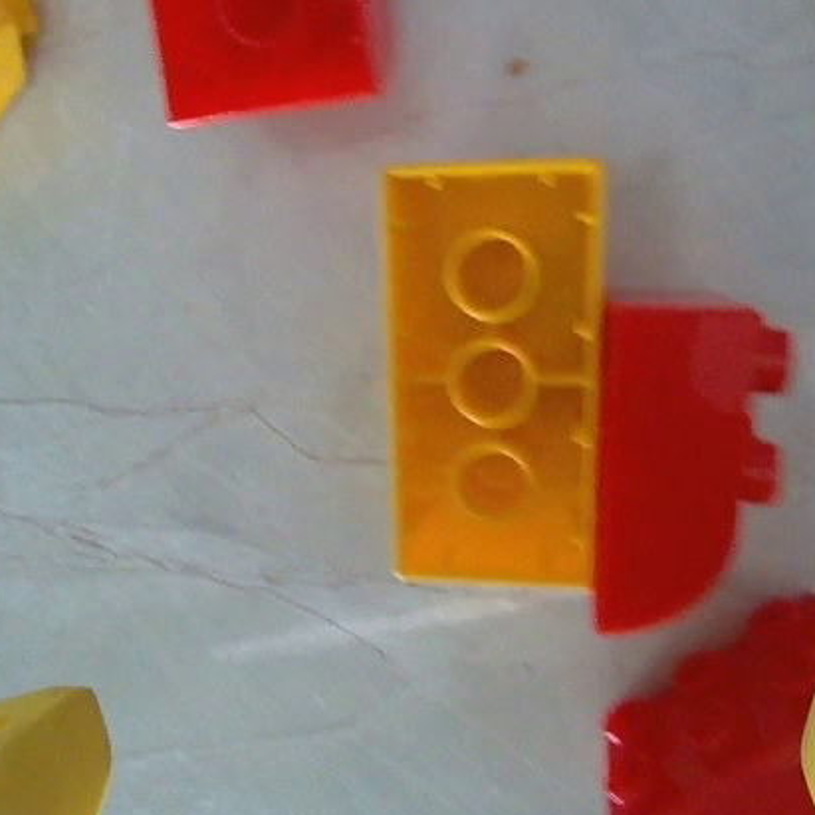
Operator: need to line up on the red two-stud brick at [262, 30], how much each way
Report lengths in meters.
Robot: 0.027 m left, then 0.075 m up.
Operator: Need the left-right offset of the red lego at [685, 359] wrt the fingertips. Report lengths in meters.
Robot: 0.030 m right.
Operator: What is the distance that the fingertips are from the big yellow lego at [496, 244] in meters?
Robot: 0.066 m.
Operator: Forward distance along the gripper's axis, fingertips to the red lego at [685, 359] in meters?
Robot: 0.028 m.
